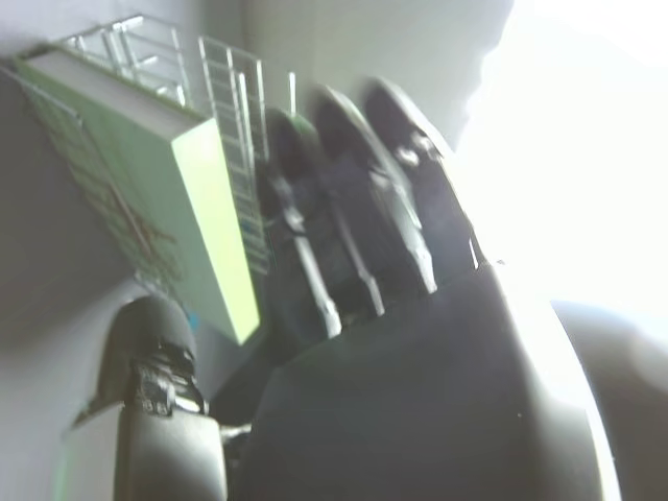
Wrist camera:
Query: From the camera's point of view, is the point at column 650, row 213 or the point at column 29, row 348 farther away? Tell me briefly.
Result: Looks like the point at column 650, row 213.
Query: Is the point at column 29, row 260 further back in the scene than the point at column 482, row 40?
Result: No.
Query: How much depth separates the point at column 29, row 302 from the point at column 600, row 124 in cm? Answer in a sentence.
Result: My estimate is 6.2 cm.
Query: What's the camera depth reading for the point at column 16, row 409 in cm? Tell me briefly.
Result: Maybe 31.7 cm.
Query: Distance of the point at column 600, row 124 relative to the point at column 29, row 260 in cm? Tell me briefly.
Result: 55.3 cm
